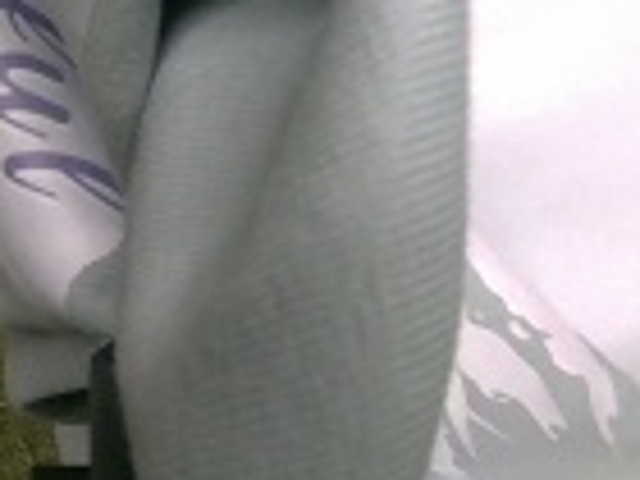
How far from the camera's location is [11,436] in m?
0.348

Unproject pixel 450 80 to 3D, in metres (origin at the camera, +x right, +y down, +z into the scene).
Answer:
(0.008, -0.011, 0.072)

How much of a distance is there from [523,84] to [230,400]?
0.381 metres

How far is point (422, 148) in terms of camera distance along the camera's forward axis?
70mm

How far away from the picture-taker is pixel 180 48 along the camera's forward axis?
8.9 centimetres

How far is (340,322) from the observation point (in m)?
0.068

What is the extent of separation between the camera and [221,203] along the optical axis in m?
0.082

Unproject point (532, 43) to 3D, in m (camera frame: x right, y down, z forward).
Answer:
(0.081, -0.077, 0.438)

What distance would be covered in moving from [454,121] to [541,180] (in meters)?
0.366

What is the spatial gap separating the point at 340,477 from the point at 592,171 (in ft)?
1.262

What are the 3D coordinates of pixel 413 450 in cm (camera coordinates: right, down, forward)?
(0.6, 1.4, 7.0)

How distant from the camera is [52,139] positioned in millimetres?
125

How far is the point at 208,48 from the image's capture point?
0.088 metres

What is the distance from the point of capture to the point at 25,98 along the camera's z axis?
0.409ft

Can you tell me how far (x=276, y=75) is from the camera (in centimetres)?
8.5

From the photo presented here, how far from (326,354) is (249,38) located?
0.104 feet
